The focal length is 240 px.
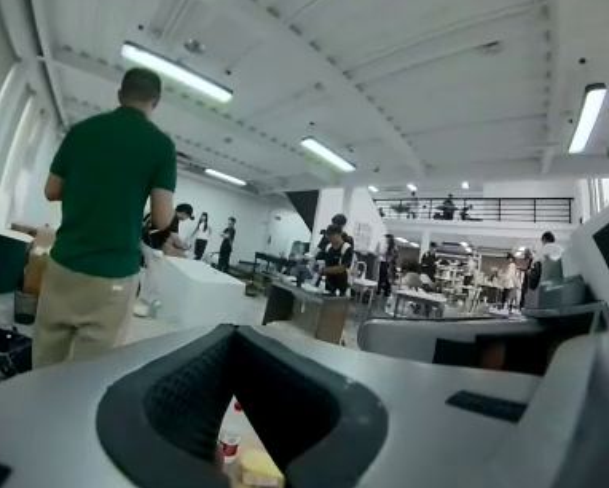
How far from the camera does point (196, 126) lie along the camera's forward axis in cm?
360.1

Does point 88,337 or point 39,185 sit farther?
point 39,185

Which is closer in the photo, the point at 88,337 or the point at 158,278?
the point at 88,337

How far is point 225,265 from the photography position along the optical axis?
499.3 centimetres

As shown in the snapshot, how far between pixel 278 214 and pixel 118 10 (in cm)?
496.2

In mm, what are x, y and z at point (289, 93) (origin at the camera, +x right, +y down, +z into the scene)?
(-96, -1765, 2535)

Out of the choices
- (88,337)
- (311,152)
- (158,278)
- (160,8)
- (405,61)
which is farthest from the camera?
(311,152)

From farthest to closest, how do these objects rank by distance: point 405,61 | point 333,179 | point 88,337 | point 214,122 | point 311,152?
point 333,179
point 311,152
point 214,122
point 405,61
point 88,337

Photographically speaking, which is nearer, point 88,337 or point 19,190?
point 88,337

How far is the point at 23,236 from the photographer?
1347 mm

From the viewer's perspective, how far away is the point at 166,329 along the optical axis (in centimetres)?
225.2

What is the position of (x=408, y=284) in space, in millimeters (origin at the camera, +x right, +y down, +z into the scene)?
(2100, 827, 4963)

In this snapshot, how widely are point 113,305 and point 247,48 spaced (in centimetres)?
237.8

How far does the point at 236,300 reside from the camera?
3.070m

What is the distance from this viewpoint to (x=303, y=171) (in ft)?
16.941

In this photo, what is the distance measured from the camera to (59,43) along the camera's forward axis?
119.6 cm

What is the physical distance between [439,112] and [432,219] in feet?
9.828

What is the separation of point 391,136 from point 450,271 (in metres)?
3.401

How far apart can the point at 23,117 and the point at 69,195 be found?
3.269m

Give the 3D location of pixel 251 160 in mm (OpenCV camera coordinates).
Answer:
(-1098, -1810, 4900)

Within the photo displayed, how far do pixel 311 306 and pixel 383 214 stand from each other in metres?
3.673

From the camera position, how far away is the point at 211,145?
14.326ft

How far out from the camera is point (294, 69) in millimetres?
2099
